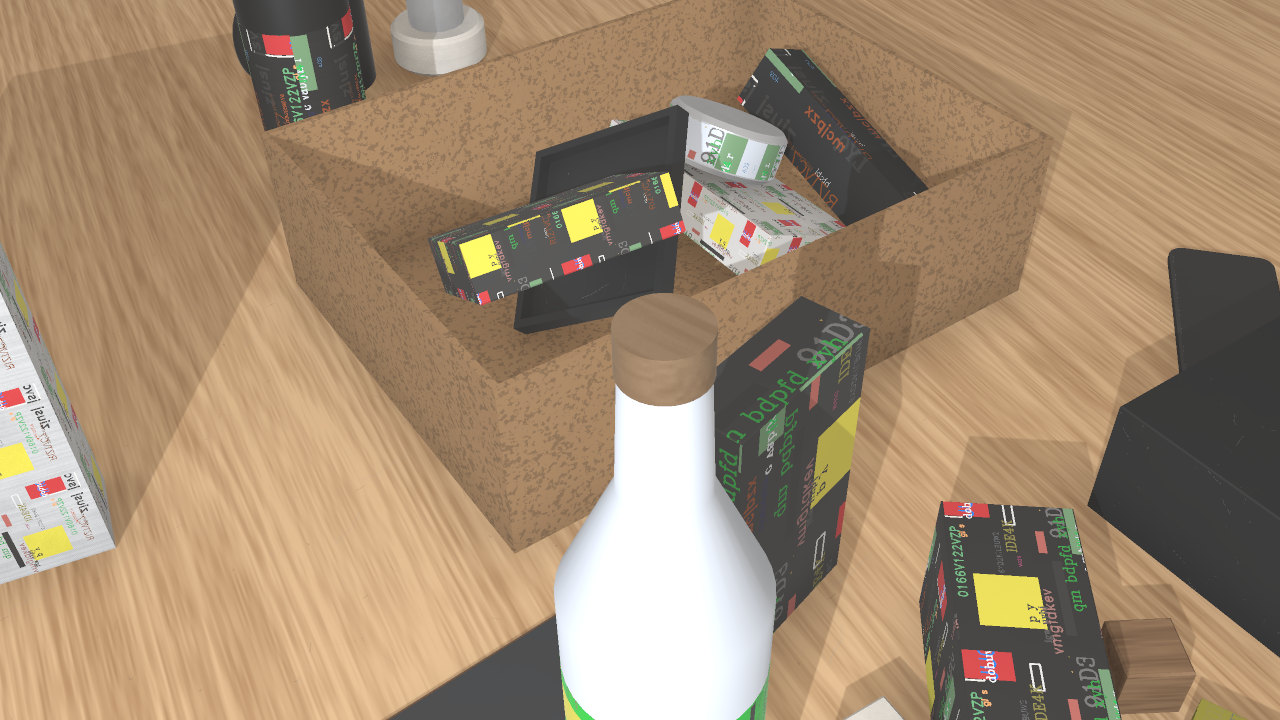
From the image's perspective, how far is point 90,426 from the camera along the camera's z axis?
751 mm

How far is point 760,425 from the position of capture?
1.656 feet

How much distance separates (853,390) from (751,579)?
0.191 meters

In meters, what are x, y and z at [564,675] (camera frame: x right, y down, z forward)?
(-0.026, 0.111, 0.430)

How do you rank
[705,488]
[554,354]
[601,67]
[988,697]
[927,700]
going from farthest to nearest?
1. [601,67]
2. [554,354]
3. [927,700]
4. [988,697]
5. [705,488]

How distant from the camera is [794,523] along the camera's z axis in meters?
0.583

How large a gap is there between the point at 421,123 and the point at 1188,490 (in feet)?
1.748

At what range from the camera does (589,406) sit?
639mm

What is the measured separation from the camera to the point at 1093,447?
72.5 cm

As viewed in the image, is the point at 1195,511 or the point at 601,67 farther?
the point at 601,67

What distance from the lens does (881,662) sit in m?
0.614

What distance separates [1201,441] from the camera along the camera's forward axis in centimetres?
61.9

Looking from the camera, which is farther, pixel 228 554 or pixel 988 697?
pixel 228 554

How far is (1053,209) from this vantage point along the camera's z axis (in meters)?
0.913

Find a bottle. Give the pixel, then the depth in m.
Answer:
(665, 545), 0.375 m

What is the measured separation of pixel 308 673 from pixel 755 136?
43.6 centimetres

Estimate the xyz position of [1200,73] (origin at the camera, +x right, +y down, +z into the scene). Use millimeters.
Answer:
(488, -250, 1067)

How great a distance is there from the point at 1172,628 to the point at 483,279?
0.384m
